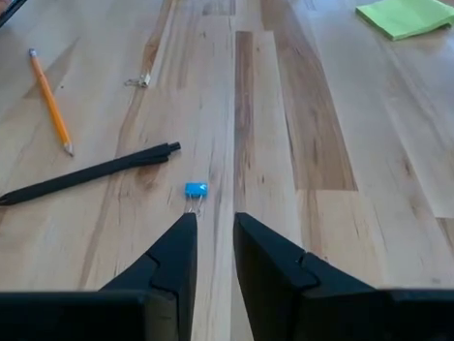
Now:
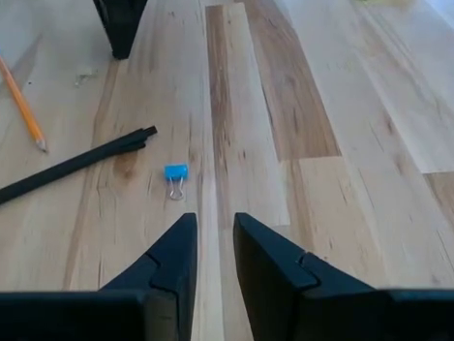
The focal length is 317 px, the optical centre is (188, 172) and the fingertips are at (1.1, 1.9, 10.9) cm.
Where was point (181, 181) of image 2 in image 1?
[200, 198]
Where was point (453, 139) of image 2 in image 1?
out of view
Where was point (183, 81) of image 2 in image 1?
[209, 102]
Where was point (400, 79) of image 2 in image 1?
[420, 123]
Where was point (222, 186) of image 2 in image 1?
[239, 207]
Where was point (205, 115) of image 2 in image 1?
[228, 137]
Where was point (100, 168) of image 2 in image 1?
[122, 177]
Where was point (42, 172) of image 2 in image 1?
[67, 175]
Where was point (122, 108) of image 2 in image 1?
[148, 122]
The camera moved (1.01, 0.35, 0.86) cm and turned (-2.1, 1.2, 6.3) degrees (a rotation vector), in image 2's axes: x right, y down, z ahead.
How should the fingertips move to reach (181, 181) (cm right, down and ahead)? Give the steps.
Match in image 1: (200, 198)
Lens distortion: small
With the camera's turn undone = (200, 198) rotated by (2.1, -1.2, -6.3) degrees = (195, 185)
Parallax in x = 195 − 181 = 14 px
Pixels from centre = 195 − 188 = 7 px
Depth = (focal length × move right − pixels from centre × move ahead) ÷ parallax = (317 × 1.01 − 7 × 0.86) ÷ 14 = (320.17 − 6.02) ÷ 14 = 314.15 ÷ 14 = 22.4 cm
Right of the camera = (x − centre x) × depth ÷ focal length = (181 − 188) × 22.4 ÷ 317 = -0.5 cm
Down from the camera = (y − centre y) × depth ÷ focal length = (181 − 172) × 22.4 ÷ 317 = 0.6 cm
Offset = (right, down, depth) − fingertips = (-0.5, 0.6, 22.4) − (1.1, 1.9, 10.9) = (-1.6, -1.3, 11.5) cm
Would closing now pinch that exact spot? no
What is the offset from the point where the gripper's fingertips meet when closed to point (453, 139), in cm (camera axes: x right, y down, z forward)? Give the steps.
Match in image 1: out of view, so can't triangulate
Depth ≈ 21.3 cm
Right of the camera ≈ 18.0 cm
Down from the camera ≈ -2.2 cm
Offset = (right, down, depth) − fingertips = (18.0, -2.2, 21.3) − (1.1, 1.9, 10.9) = (16.9, -4.1, 10.4) cm
Would closing now pinch that exact spot? no
